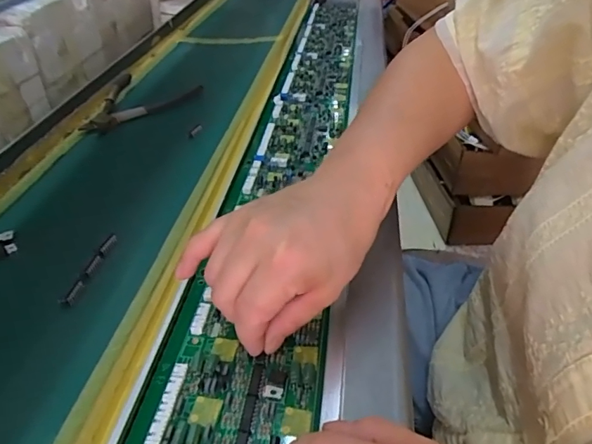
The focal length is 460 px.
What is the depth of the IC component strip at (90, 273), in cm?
32.4
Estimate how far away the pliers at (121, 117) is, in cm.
54.7
